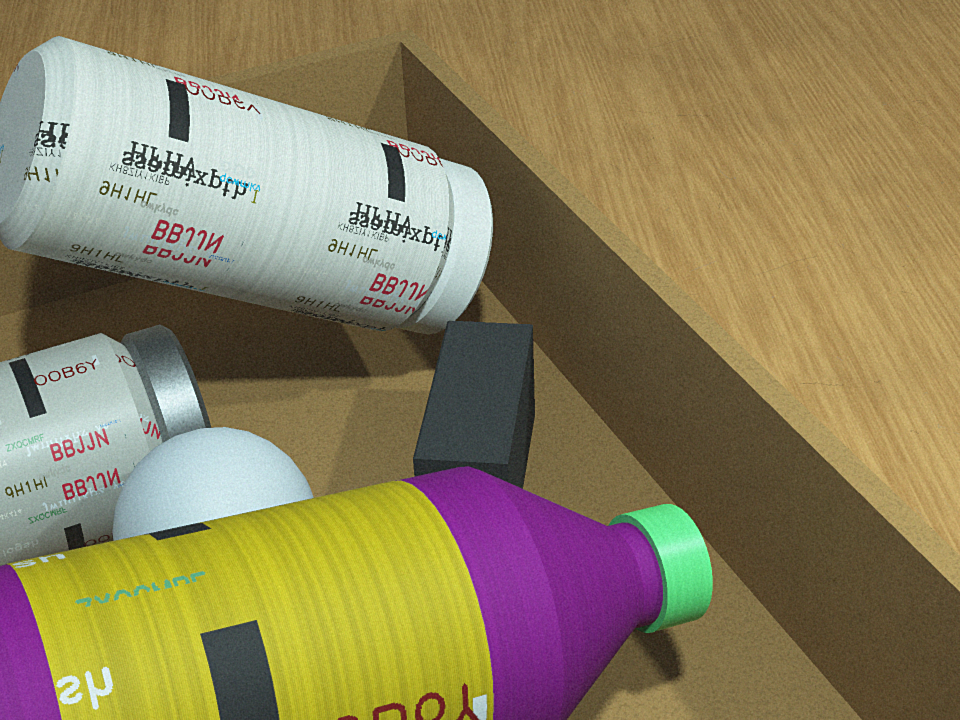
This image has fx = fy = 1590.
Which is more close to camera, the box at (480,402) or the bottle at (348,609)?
the bottle

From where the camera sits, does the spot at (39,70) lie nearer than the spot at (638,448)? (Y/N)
Y

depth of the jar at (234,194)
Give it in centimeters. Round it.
approx. 46 cm

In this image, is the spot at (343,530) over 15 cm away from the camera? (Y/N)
Y

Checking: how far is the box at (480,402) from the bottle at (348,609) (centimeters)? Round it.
approx. 16 cm

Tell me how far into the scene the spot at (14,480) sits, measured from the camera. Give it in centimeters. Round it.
approx. 45 cm

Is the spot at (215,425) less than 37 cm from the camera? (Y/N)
N

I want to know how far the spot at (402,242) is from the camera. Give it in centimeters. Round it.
approx. 49 cm

